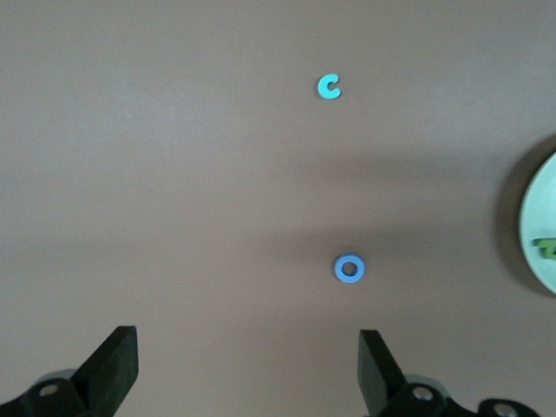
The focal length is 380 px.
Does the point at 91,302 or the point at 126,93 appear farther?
the point at 91,302

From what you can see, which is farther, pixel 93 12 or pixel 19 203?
pixel 19 203

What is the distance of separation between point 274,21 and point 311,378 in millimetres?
410

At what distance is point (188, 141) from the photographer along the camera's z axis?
1.345 ft

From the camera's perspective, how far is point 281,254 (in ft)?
1.420

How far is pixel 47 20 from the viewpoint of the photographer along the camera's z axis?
38.8cm

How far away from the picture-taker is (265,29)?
38.9 cm

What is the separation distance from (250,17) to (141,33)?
0.116 metres

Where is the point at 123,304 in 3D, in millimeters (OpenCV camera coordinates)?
(-183, 114, 444)

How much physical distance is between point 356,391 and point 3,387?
43.9 centimetres

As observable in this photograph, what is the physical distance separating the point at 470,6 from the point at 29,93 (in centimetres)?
47.6

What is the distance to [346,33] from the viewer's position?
0.390 metres

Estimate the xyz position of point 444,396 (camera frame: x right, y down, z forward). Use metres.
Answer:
(0.047, 0.053, 0.107)

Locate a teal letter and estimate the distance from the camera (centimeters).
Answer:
(325, 85), 39.3 centimeters

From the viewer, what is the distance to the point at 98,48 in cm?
39.3

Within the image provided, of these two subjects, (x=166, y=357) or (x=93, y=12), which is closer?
(x=93, y=12)

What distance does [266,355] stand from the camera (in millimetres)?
455

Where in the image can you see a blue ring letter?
(349, 267)

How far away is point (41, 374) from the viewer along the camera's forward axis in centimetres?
46.1
